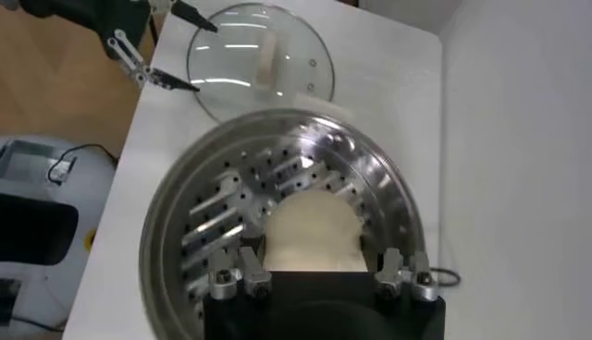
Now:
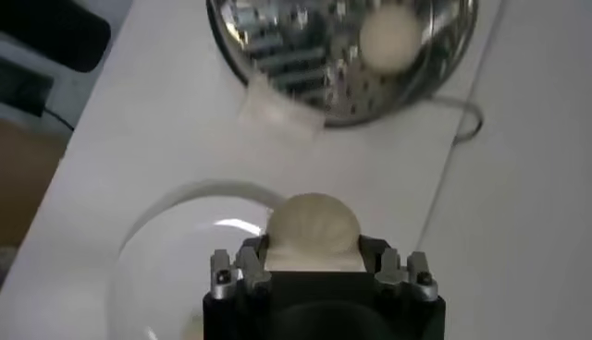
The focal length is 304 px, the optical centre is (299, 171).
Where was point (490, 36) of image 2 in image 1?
[437, 156]
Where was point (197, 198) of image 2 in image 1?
out of view
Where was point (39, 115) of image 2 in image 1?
[7, 325]
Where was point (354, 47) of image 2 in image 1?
hidden
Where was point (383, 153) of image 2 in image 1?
hidden
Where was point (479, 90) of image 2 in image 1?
[445, 211]
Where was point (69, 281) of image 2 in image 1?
out of view
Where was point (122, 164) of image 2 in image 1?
out of view
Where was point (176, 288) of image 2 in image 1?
out of view
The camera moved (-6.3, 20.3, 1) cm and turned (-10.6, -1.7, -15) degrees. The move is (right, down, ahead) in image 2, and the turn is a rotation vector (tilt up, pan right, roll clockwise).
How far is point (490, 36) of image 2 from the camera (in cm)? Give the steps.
Same point in image 1: (437, 156)
Lens distortion: small
Without the rotation = (437, 156) rotated by (10.6, 1.7, 15) degrees = (457, 138)
Parallax in y = 138 - 36 = 102 px
Pixels from centre = 138 - 171 = -33 px
Depth = (focal length * move down - pixels from centre * move ahead) / parallax = (304 * 20.3 - (-33) * 1) / 102 = (6171.2 - (-33)) / 102 = 6204.2 / 102 = 60.8 cm
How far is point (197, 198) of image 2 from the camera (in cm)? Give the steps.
Same point in image 1: out of view, so can't triangulate
Estimated depth ~ 46.7 cm
